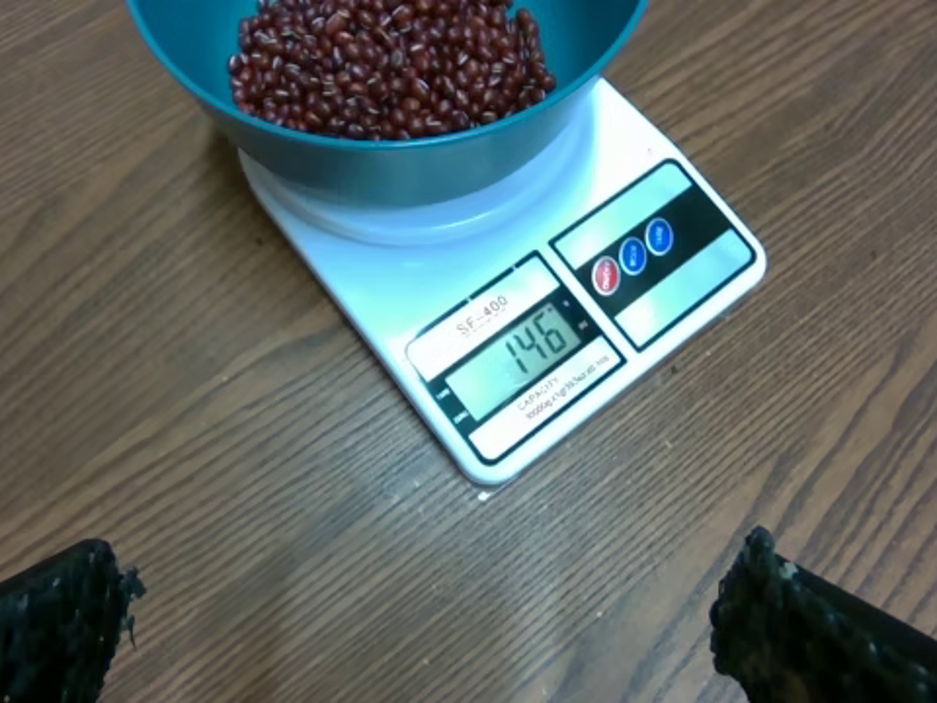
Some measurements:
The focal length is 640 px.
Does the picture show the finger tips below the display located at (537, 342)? Yes.
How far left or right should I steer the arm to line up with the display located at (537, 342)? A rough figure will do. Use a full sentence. Lining my fingers up with the display located at (537, 342) takes a sideways move of 4cm right.
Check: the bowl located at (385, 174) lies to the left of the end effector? yes
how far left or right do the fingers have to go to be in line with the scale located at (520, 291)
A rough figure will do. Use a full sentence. The TCP must translate sideways to align with the scale, by 3cm right.
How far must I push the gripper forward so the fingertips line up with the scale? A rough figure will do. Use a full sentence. Projected onto the approach axis, the distance from the fingertips to the scale comes to 16cm.
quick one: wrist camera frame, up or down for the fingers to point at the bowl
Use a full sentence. To point right at the bowl, the image-frame shift for the gripper is up.
